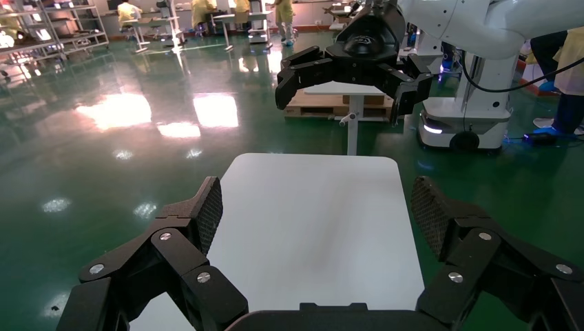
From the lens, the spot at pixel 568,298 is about 8.1 cm away.
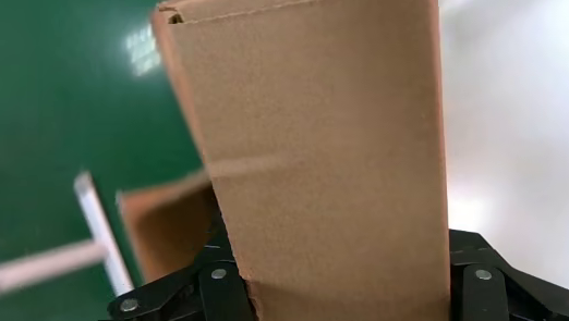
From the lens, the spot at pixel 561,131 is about 52.4 cm away.
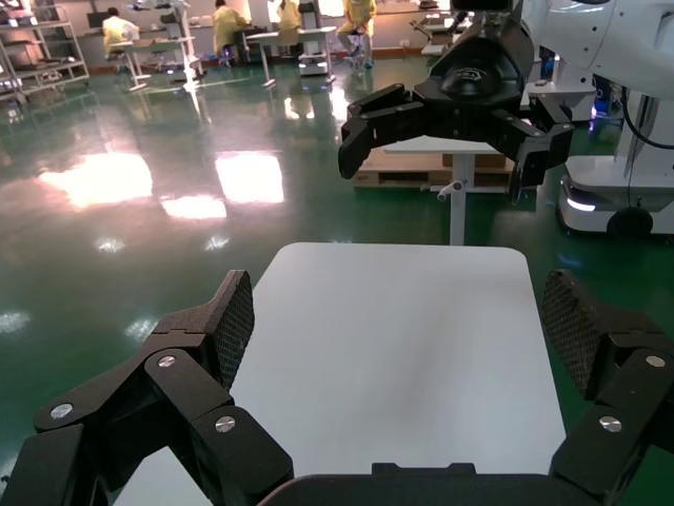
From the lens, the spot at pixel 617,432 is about 7.9 cm away.
